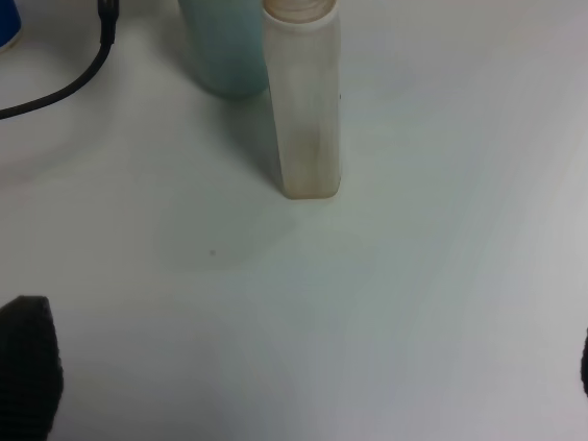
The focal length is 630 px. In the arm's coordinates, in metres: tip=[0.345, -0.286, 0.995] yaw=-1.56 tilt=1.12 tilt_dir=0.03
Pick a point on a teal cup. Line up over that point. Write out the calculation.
Teal cup: pixel (221, 13)
Where the gripper would land: below the image
Offset right in the image ≈ -0.054 m
Offset up in the image ≈ 0.299 m
Image right, in the arm's axes = (cos(yaw), sin(yaw)) = (cos(-1.56), sin(-1.56)) = (0.011, -1.000)
Image up, in the arm's axes = (-sin(yaw), cos(yaw)) = (1.000, 0.011)
Move = offset right × image right + offset up × image up = -0.054 × (0.011, -1.000) + 0.299 × (1.000, 0.011) = (0.298, 0.057) m
New position = tip + move = (0.345, -0.286) + (0.298, 0.057) = (0.643, -0.229) m
Distance to move = √(0.298² + 0.057²) = 0.303 m
Lined up to begin with (within 0.02 m)? 0.303 ≥ 0.02, so no
